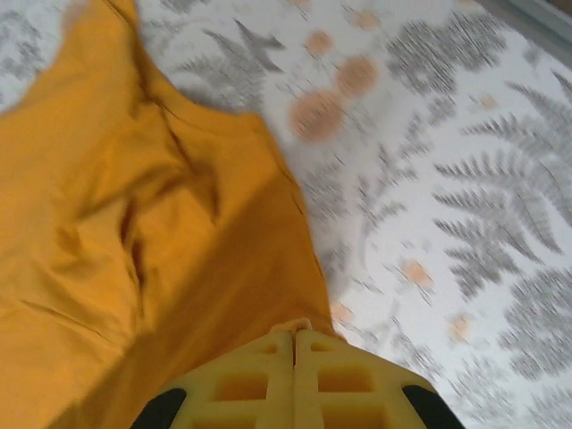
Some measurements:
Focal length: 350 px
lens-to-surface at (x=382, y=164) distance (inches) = 9.6
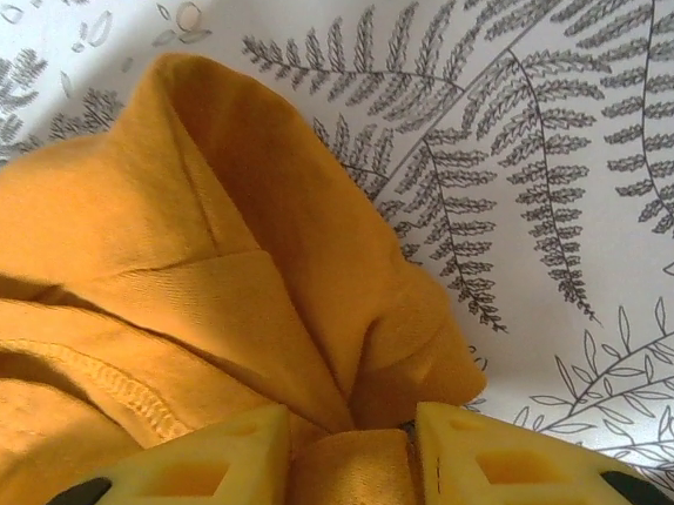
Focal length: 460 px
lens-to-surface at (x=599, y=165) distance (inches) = 3.5
